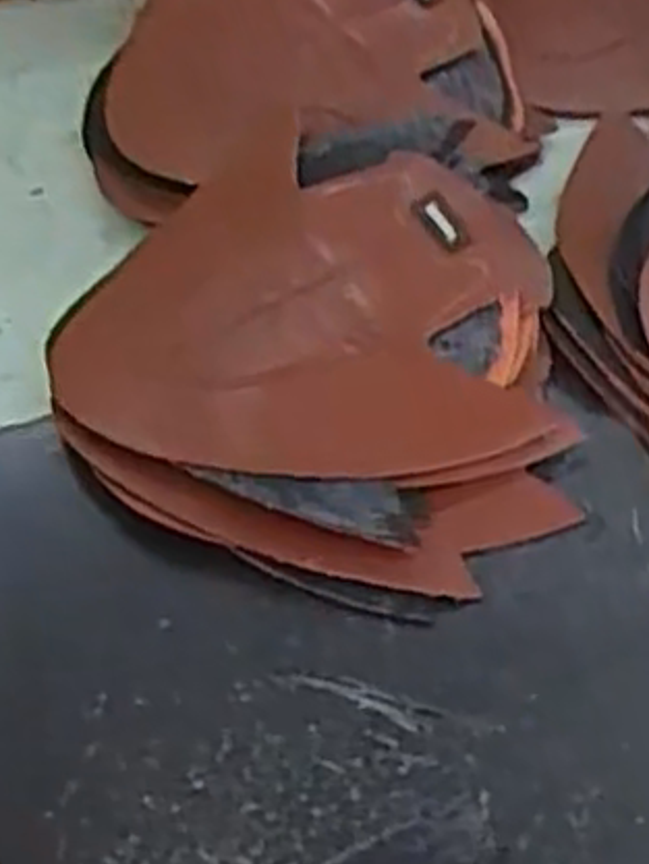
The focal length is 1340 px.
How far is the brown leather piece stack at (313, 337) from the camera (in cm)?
51.6
